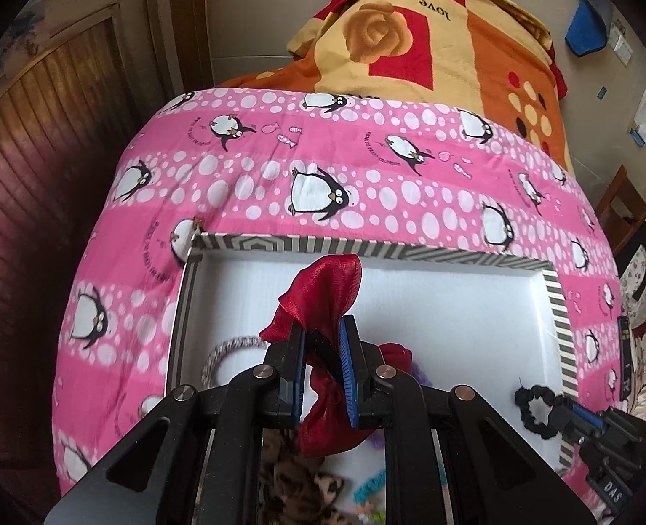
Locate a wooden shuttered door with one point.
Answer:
(51, 134)

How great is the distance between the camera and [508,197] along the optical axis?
0.798 ft

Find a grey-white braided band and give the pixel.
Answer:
[224,357]

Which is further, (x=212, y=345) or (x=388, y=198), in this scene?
(x=388, y=198)

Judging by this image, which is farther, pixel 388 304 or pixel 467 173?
pixel 467 173

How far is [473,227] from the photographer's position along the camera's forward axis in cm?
22.7

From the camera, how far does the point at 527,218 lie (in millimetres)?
239

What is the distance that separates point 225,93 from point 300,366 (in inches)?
12.62

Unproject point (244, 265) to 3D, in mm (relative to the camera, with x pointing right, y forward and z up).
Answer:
(-58, 187, -2)

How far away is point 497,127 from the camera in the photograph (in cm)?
25.6

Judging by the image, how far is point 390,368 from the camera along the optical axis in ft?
0.276

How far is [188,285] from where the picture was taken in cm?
15.0

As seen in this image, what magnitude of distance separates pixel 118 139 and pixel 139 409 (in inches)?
16.59

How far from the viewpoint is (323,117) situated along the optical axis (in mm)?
257

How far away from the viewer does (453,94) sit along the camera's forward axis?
0.870ft

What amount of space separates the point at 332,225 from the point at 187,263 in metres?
0.118

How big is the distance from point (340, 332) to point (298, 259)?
89mm

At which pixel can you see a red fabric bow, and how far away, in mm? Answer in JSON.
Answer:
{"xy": [325, 290], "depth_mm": 116}

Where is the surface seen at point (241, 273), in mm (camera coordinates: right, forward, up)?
(-60, 185, -8)

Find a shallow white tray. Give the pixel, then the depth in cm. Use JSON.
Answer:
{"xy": [409, 290], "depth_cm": 19.6}

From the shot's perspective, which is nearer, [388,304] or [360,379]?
[360,379]
